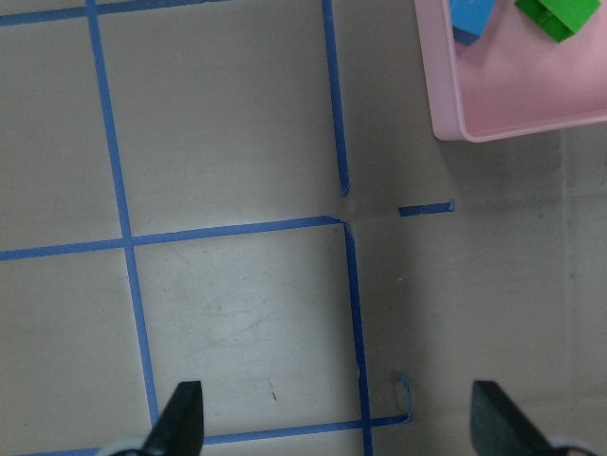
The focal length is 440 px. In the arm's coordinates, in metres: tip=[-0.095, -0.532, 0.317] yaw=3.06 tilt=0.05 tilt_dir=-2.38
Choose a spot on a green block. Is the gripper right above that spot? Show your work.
Green block: pixel (561, 18)
Going straight down, the gripper lands at: (310, 259)
Offset right in the image: about 0.245 m
Offset up in the image: about 0.234 m
Image right, in the arm's axes = (cos(yaw), sin(yaw)) = (cos(3.06), sin(3.06)) = (-0.997, 0.082)
Image up, in the arm's axes = (-sin(yaw), cos(yaw)) = (-0.082, -0.997)
Move = offset right * image right + offset up * image up = 0.245 * (-0.997, 0.082) + 0.234 * (-0.082, -0.997) = (-0.263, -0.213) m
Target = tip + move = (-0.095, -0.532) + (-0.263, -0.213) = (-0.358, -0.745) m
Length of the move = sqrt((-0.263)^2 + (-0.213)^2) = 0.338 m
Lined up (within 0.02 m)? 0.338 >= 0.02, so no
